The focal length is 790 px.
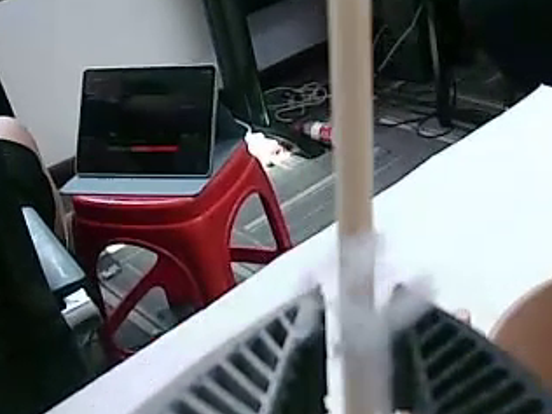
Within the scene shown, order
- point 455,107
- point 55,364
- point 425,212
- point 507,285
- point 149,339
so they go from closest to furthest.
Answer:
point 507,285
point 425,212
point 55,364
point 149,339
point 455,107

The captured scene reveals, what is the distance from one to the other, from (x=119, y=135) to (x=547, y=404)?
1372mm

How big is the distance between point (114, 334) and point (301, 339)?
170.9 centimetres

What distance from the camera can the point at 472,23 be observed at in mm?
1752

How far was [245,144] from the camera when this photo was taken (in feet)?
4.82

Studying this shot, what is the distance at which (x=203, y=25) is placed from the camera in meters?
2.43

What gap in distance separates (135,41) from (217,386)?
2.32 m

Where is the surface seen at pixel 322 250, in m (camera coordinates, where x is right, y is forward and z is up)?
(0.033, 0.567, -0.031)

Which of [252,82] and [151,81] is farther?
[252,82]

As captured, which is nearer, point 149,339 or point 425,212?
point 425,212

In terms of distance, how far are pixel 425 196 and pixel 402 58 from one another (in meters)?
2.01

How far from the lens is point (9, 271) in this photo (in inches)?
26.76

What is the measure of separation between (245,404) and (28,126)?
2274 mm

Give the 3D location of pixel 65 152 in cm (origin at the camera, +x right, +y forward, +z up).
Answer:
(-59.3, 233.6, 15.7)

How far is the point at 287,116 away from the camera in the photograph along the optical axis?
2.47 m

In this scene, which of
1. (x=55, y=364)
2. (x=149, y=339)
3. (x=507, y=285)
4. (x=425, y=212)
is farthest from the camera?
(x=149, y=339)

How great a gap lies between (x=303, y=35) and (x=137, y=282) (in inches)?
44.65

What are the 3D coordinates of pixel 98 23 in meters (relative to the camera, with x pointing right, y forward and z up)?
(-0.493, 2.266, 0.516)

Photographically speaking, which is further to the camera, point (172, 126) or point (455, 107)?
point (455, 107)

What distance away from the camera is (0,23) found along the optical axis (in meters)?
2.14

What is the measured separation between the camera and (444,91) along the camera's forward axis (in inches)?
91.90

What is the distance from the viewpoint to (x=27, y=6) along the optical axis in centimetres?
215.7

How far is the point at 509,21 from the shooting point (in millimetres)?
1708
